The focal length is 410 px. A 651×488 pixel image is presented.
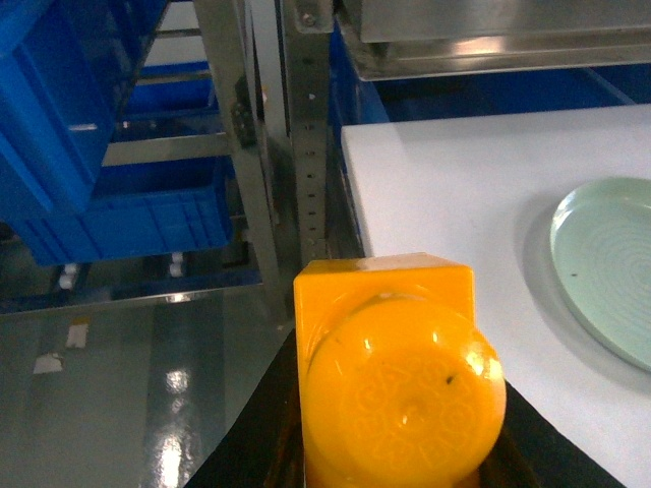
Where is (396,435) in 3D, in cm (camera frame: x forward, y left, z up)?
(6.0, -0.9, -2.7)

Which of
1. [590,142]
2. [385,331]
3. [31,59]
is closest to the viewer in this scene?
[385,331]

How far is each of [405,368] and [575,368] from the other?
291mm

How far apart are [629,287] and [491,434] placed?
1.099 feet

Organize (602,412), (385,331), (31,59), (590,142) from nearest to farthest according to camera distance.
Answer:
(385,331)
(602,412)
(31,59)
(590,142)

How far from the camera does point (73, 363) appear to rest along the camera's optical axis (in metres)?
1.003

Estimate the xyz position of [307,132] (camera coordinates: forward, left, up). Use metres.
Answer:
(0.566, 0.036, 0.165)

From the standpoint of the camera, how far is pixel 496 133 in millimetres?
413

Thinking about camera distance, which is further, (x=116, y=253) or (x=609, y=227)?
(x=116, y=253)

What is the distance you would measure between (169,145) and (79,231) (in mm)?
428

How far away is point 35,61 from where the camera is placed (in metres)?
0.330

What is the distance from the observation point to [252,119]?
494 millimetres

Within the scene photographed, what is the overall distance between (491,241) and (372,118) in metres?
0.266

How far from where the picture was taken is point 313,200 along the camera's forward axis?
70.2 cm

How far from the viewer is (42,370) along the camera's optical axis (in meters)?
0.992

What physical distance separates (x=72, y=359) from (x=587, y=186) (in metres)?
1.134

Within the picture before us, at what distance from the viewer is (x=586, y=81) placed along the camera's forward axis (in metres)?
0.584

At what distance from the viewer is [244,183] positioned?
0.592 metres

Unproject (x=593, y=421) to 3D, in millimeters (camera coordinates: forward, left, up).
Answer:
(274, -176, -116)

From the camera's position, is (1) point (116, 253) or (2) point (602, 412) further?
(1) point (116, 253)

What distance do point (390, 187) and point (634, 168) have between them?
0.242 m

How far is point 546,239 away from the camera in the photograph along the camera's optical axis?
13.64 inches
